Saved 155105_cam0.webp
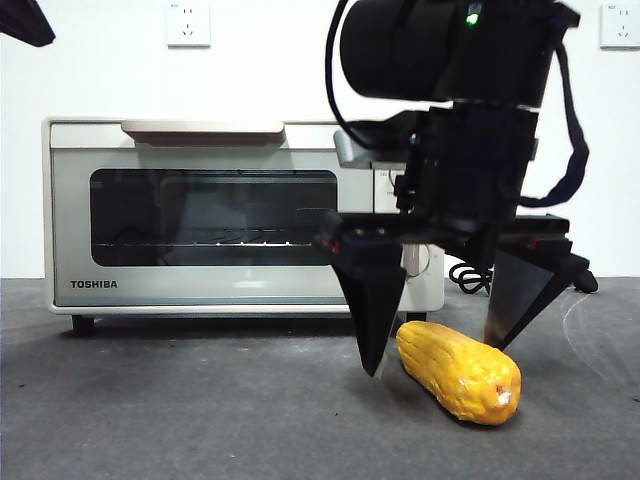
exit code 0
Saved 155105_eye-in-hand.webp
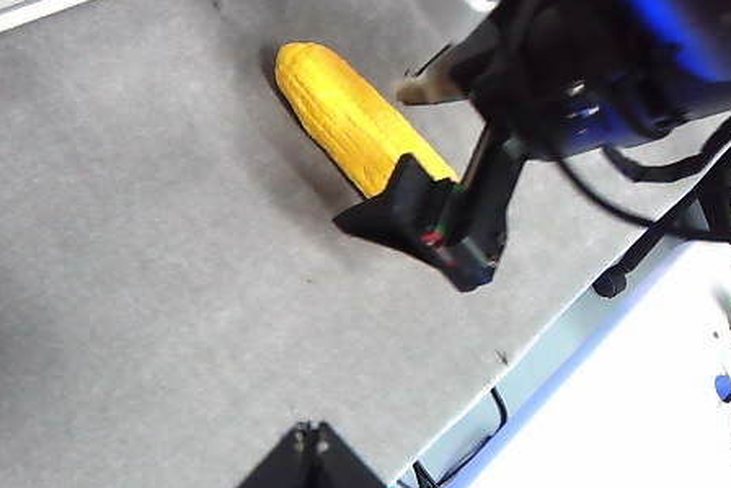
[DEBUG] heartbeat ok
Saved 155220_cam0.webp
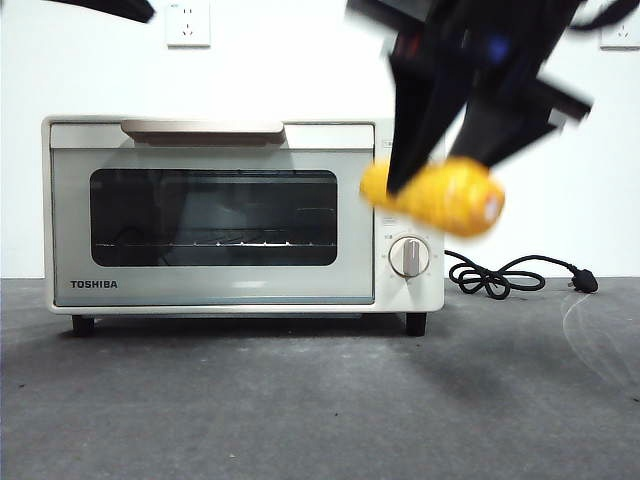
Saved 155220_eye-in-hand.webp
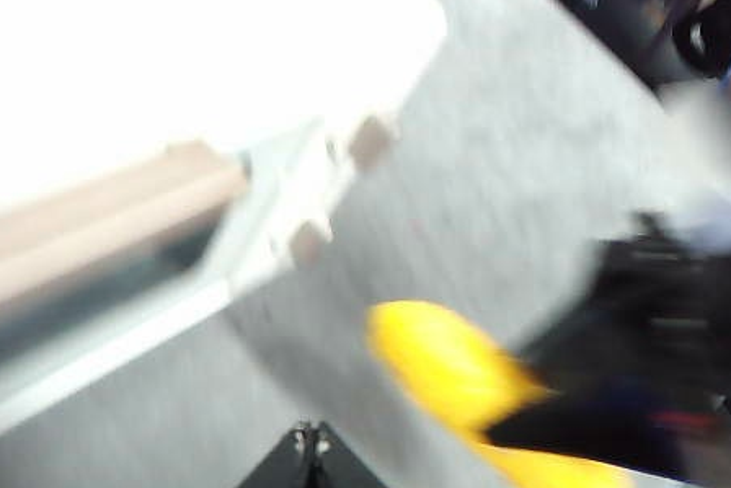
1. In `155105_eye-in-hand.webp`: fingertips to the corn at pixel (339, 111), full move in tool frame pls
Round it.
Right by 1 cm, then up by 3 cm, then forward by 29 cm
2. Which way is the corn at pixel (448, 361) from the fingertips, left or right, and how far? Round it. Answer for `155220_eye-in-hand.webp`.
Right by 5 cm
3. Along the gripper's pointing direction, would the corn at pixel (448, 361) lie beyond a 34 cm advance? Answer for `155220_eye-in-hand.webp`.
No
